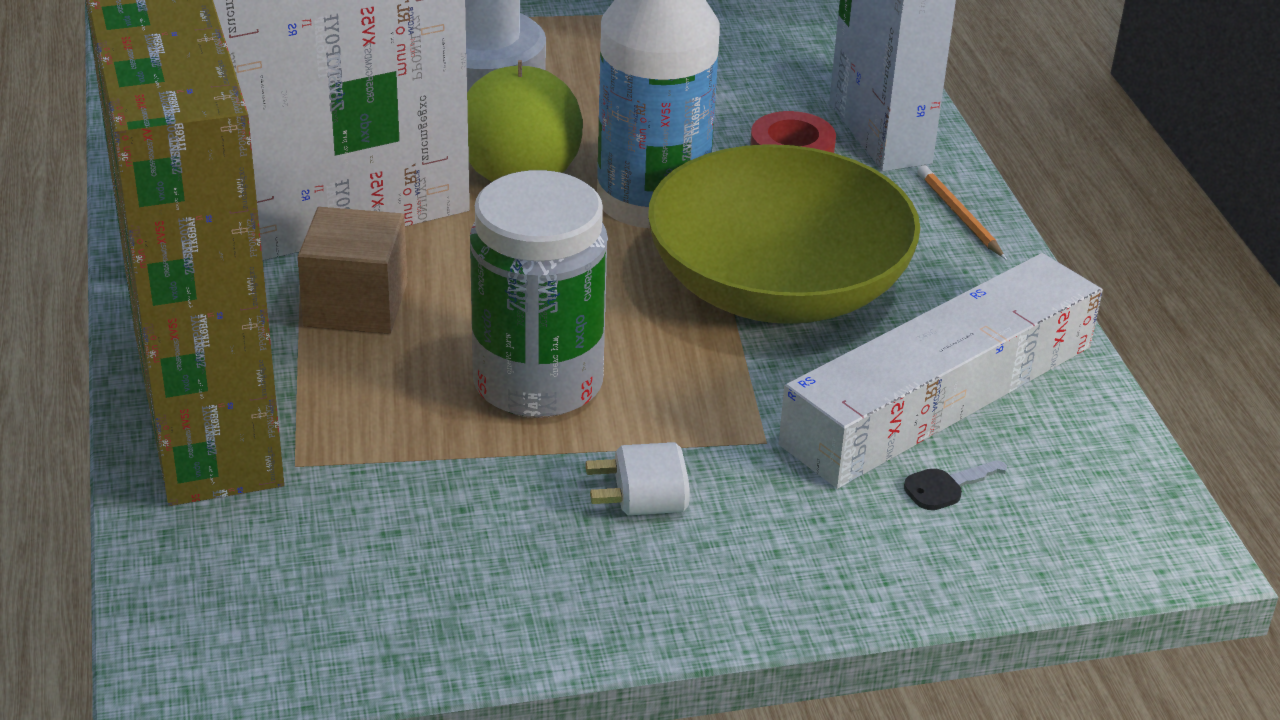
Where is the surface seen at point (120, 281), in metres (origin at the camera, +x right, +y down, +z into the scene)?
(-0.294, -0.044, 1.155)

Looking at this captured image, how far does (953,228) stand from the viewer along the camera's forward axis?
122.5cm

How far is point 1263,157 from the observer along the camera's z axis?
8.380 feet

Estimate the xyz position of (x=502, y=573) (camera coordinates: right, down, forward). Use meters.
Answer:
(-0.066, 0.102, 0.977)

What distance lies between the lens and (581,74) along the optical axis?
1.36m

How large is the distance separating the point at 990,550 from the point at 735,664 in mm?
151

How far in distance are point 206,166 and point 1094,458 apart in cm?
47.6

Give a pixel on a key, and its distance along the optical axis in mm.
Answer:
(945, 485), 1033 mm

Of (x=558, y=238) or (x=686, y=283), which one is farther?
(x=686, y=283)

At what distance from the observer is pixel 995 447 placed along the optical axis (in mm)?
1064

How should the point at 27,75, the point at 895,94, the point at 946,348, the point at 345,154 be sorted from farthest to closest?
the point at 27,75, the point at 895,94, the point at 345,154, the point at 946,348

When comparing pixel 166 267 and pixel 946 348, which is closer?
pixel 166 267

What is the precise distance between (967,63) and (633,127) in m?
1.89

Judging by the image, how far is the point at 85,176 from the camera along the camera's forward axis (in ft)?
8.75

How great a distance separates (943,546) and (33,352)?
5.290ft

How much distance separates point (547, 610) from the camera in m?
0.96

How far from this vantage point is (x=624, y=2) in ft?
3.77

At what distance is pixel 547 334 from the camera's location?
1030 mm

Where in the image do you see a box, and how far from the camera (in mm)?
(189, 243), 919 mm
